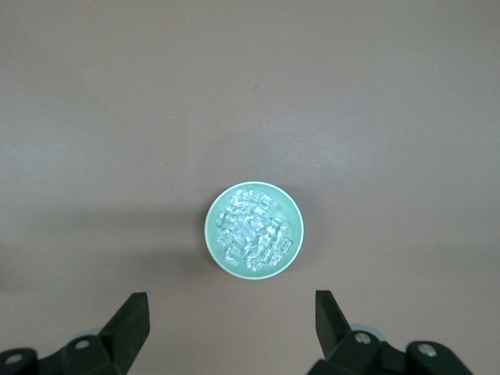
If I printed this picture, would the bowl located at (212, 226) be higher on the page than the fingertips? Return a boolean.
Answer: true
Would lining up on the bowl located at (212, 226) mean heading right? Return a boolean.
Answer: false
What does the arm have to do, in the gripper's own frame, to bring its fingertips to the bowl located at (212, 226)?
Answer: 0.042 m left, 0.025 m down, 0.265 m forward
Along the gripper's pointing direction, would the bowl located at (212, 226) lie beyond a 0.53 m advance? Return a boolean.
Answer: false
